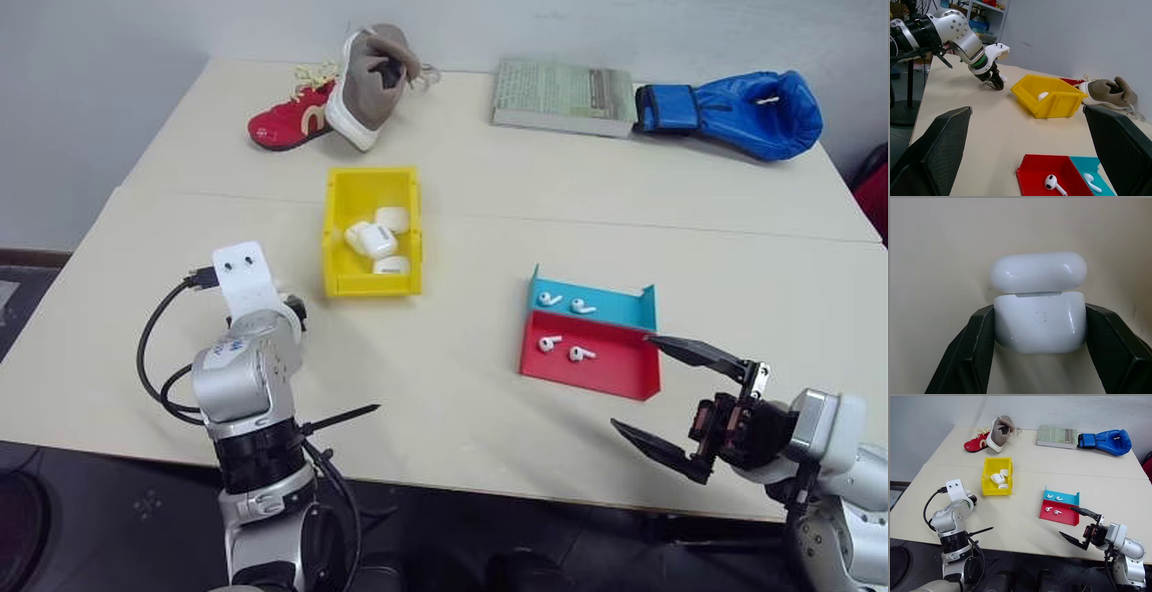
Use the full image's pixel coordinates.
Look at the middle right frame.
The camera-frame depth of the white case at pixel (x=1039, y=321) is 8.1 cm.
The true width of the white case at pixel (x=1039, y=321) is 4.8 cm.
